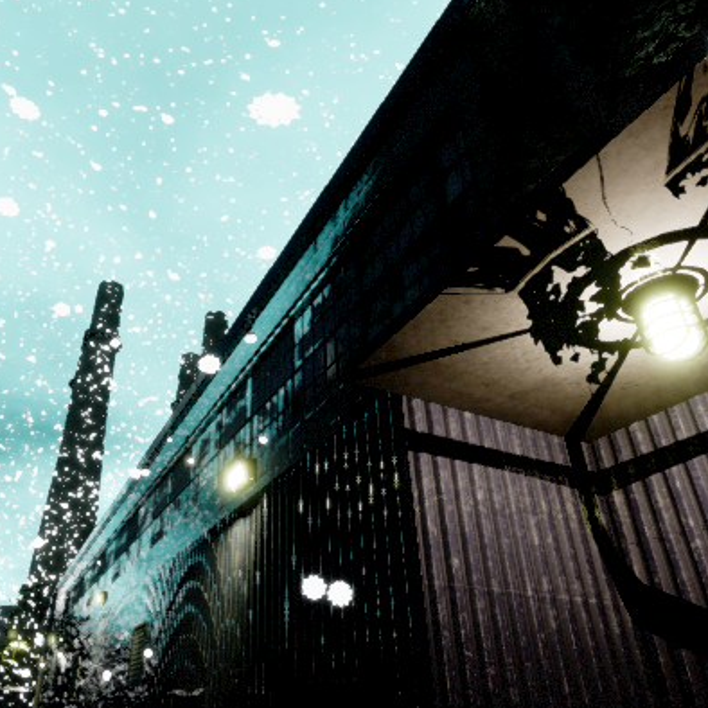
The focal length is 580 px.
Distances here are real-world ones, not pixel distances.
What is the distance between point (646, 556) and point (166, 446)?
854cm

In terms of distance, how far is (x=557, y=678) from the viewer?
12.5 ft

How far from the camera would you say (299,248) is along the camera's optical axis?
6.80 m

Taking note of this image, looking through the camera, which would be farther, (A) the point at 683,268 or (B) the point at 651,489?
(B) the point at 651,489

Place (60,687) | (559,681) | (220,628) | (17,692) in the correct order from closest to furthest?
(559,681), (220,628), (60,687), (17,692)

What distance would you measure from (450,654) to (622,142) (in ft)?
9.43

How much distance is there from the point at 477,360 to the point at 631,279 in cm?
101

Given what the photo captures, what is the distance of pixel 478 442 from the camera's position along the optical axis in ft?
15.0

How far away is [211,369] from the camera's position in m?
2.87

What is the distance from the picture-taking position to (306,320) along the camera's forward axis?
21.9 ft

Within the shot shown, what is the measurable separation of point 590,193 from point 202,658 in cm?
641

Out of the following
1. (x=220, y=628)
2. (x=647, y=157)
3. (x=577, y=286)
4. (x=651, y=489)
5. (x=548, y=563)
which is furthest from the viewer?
(x=220, y=628)

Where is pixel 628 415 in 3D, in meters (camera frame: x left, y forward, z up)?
(-2.15, 4.91, -0.53)

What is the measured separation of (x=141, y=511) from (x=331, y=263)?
8.70m

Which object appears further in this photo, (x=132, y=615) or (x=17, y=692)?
(x=17, y=692)

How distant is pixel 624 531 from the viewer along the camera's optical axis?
4811 millimetres

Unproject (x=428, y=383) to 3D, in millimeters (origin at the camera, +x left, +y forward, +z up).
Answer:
(-509, 4270, -239)

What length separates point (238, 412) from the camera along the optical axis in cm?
797

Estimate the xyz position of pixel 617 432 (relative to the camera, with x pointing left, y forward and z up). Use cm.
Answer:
(-217, 514, -70)

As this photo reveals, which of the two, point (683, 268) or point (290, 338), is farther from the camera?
point (290, 338)

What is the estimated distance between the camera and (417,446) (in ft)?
13.8

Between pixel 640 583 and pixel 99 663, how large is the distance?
11.8 m

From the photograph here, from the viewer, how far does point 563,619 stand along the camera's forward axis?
4.12m
